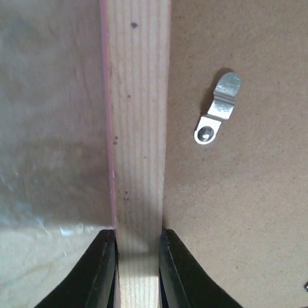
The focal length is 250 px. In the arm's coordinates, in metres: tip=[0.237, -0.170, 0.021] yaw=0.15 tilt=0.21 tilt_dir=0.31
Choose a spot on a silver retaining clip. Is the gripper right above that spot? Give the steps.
Silver retaining clip: at (218, 109)
Where the gripper would land: (137, 243)
Gap right in the image ≈ 0.030 m
Gap up in the image ≈ 0.049 m
Image right, in the arm's axes = (cos(yaw), sin(yaw)) = (cos(0.15), sin(0.15)) = (0.989, 0.149)
Image up, in the arm's axes = (-sin(yaw), cos(yaw)) = (-0.149, 0.989)
Move = gap right × image right + gap up × image up = 0.030 × (0.989, 0.149) + 0.049 × (-0.149, 0.989) = (0.022, 0.053) m
Target = tip + move = (0.237, -0.170) + (0.022, 0.053) = (0.259, -0.117) m
Length of the move = √(0.022² + 0.053²) = 0.057 m
Lined up (within 0.02 m)? 0.057 ≥ 0.02, so no
